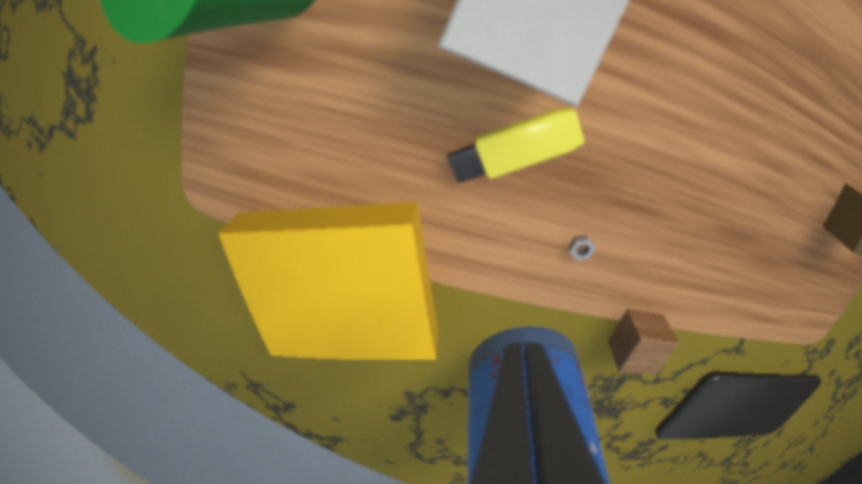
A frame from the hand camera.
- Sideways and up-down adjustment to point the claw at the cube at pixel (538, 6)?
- Right by 4 mm; up by 76 mm
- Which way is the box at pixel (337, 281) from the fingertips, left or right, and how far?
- Left by 69 mm
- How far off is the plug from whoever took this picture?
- 152 mm
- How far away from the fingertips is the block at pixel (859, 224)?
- 199 mm
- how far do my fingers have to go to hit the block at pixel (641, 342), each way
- Right by 65 mm; down by 63 mm; forward by 59 mm
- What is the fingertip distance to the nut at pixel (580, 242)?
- 85 mm
